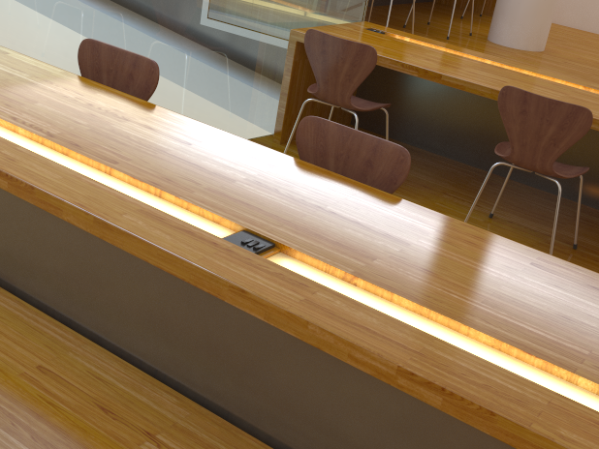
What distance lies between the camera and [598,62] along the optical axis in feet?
20.8

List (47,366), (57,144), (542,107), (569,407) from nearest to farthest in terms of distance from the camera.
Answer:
(569,407) < (47,366) < (57,144) < (542,107)

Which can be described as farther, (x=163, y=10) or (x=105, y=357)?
(x=163, y=10)

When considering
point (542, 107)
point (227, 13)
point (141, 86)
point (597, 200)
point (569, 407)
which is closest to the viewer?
point (569, 407)

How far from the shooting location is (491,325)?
5.68ft

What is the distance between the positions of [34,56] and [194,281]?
187cm

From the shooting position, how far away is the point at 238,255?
6.01ft

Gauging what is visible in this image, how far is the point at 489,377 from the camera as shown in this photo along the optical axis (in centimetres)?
154

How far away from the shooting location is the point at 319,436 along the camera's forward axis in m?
1.70

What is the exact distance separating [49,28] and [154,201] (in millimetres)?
1529

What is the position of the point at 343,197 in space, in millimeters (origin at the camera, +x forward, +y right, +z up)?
(2254, 115, 70)

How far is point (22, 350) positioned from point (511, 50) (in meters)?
5.02

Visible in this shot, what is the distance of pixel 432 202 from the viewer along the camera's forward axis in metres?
4.11

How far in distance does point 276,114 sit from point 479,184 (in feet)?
3.72

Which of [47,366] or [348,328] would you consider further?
[47,366]

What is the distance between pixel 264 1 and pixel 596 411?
3.13 m

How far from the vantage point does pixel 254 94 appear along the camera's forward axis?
4.41 metres

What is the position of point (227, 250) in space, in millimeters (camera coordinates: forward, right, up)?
(1849, -156, -55)

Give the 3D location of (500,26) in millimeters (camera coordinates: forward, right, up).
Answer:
(6321, 1476, 1456)

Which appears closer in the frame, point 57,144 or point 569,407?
point 569,407

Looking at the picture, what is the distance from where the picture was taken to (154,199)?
82.4 inches

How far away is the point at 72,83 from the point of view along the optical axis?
281 centimetres

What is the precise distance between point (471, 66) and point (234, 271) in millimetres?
2761
